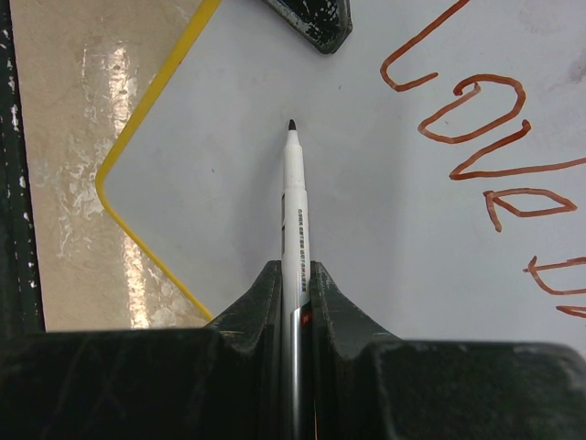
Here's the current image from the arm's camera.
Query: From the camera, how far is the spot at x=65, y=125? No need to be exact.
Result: 26 cm
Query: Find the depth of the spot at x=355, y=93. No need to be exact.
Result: 14 cm
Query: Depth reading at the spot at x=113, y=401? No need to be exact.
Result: 3 cm
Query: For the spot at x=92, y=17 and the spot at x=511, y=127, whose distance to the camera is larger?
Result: The spot at x=92, y=17
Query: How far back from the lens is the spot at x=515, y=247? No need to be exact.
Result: 14 cm
